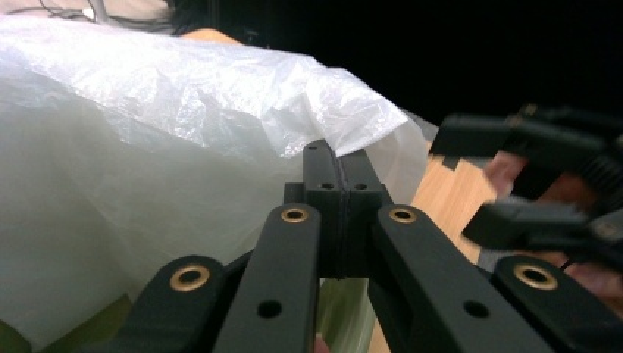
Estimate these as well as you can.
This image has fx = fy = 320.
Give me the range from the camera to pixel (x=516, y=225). 0.141 metres
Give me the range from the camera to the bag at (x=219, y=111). 0.144 metres
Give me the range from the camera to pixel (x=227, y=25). 1.507 metres
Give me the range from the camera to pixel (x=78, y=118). 0.150 metres
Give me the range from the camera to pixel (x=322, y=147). 0.128 metres
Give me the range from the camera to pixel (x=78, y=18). 1.681 metres
